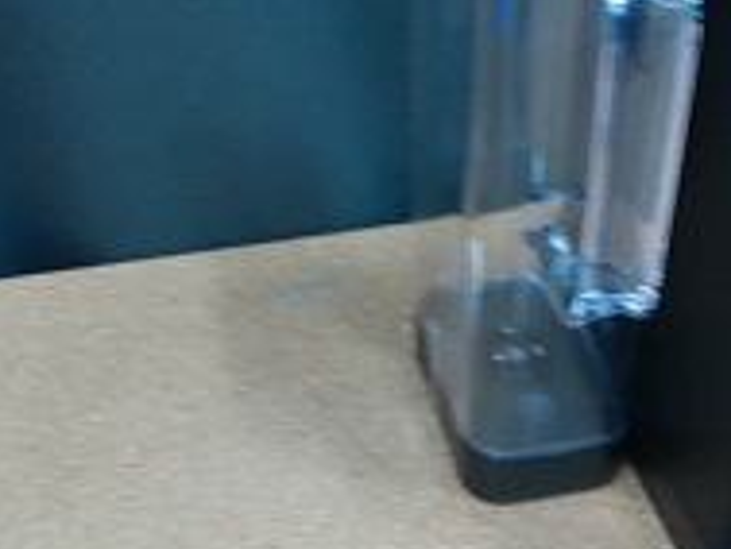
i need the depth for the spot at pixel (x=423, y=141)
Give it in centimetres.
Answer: The camera is 50.4 centimetres from the spot at pixel (x=423, y=141).
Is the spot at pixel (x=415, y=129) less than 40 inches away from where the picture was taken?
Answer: yes
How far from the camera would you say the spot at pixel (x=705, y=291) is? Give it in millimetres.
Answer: Approximately 437 millimetres.
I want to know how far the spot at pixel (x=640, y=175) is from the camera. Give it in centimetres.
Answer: The depth is 37.8 centimetres.
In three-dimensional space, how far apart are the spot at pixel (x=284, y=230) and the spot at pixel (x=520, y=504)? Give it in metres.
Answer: They're about 0.230 metres apart.
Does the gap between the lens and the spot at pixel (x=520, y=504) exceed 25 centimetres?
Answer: yes
